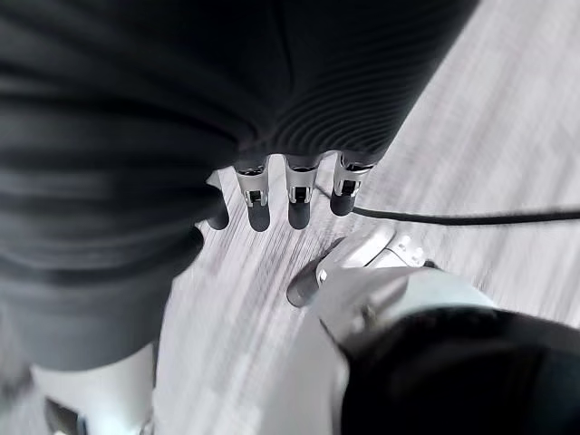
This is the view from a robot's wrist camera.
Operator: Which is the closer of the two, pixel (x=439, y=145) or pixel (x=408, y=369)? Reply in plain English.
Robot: Checking pixel (x=439, y=145) against pixel (x=408, y=369), the one with less depth is pixel (x=408, y=369).
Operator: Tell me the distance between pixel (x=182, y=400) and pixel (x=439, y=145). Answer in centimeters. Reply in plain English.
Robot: The actual distance between pixel (x=182, y=400) and pixel (x=439, y=145) is close to 75.8 centimeters.
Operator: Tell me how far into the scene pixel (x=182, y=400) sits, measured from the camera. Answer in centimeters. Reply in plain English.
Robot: The camera sees pixel (x=182, y=400) at a depth of 61.3 centimeters.
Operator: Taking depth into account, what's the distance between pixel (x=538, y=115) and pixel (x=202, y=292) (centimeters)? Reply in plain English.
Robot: Between pixel (x=538, y=115) and pixel (x=202, y=292), the distance is 78.6 centimeters.
